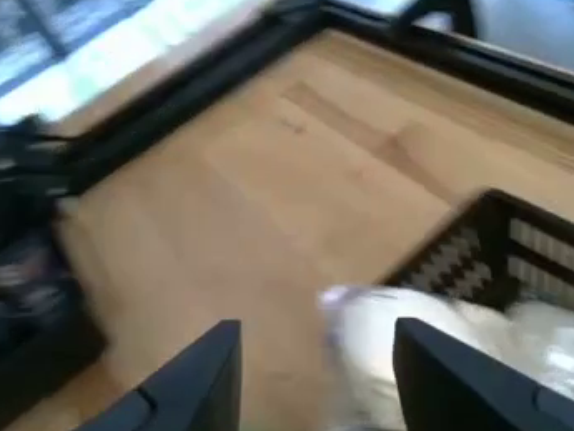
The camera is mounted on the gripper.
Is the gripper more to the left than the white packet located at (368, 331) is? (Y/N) Y.
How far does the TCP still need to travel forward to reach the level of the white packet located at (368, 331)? 87 millimetres.
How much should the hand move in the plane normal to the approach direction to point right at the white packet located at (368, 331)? Right: 25 millimetres; down: 49 millimetres.
